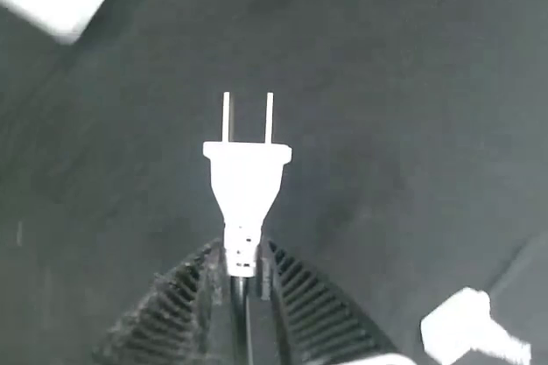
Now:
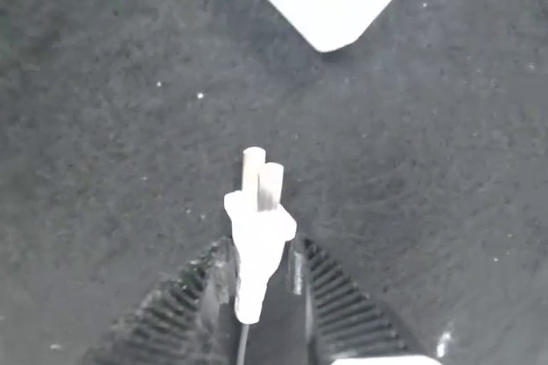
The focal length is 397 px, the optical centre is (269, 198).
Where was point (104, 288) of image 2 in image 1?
out of view
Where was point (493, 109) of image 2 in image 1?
[219, 63]
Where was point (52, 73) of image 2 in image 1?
out of view
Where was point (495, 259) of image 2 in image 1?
hidden
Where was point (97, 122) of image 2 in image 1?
out of view
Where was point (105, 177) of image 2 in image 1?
out of view
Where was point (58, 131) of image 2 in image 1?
out of view
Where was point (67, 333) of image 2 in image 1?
out of view
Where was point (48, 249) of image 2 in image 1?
out of view
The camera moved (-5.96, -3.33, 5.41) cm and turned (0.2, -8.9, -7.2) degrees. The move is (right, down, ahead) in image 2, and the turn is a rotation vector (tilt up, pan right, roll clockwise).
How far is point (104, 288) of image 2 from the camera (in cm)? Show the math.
Match in image 1: out of view, so can't triangulate
Estimated depth ≈ 11.7 cm
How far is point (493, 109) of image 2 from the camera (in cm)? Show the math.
Match in image 1: (219, 63)
Lens distortion: small
With the camera's turn undone = (219, 63) rotated by (-0.2, 8.9, 7.2) degrees = (298, 64)
Shift in x = 298 - 493 = -195 px
Pixels from centre = 298 - 269 = 29 px
Depth = (focal length × move right - pixels from centre × move ahead) / shift = (397 × (-5.96) - 29 × 5.41) / (-195) = (-2366.12 - 156.89) / (-195) = -2523.01 / (-195) = 12.9 cm
